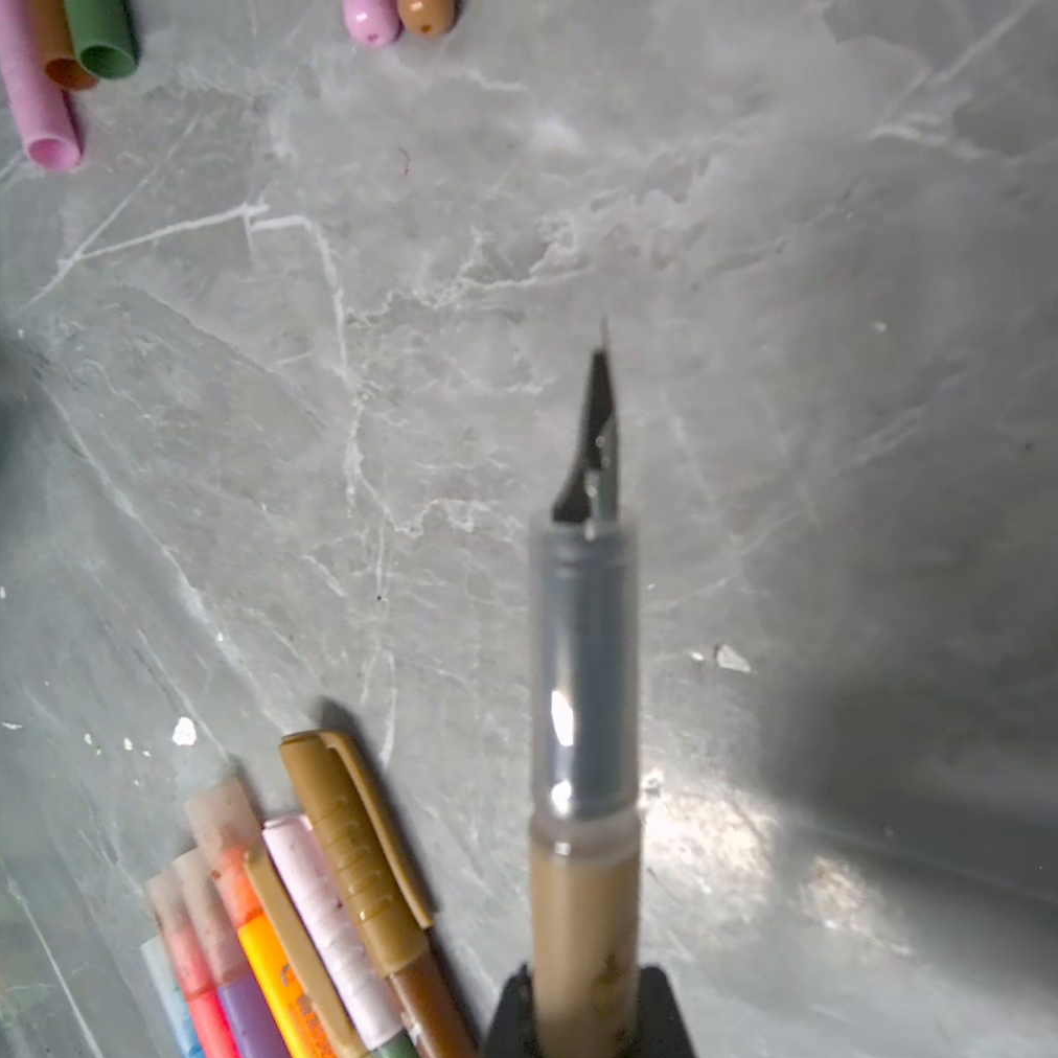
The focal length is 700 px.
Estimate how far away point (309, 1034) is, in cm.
18.0
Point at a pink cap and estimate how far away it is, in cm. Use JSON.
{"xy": [292, 843], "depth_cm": 17.5}
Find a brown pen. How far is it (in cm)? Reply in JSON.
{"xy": [340, 799], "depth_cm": 16.7}
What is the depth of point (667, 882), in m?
0.133
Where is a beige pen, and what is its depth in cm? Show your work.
Pixel: (583, 859)
Opposite edges: (533, 801), (637, 801)
Apparent size = 637 - 533 = 104 px
True size ~ 1.0 cm
Depth = focal length * true size / apparent size = 700 * 1.0 / 104 = 6.7 cm
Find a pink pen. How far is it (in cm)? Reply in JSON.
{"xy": [40, 111], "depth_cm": 18.8}
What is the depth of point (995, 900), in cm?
10.5
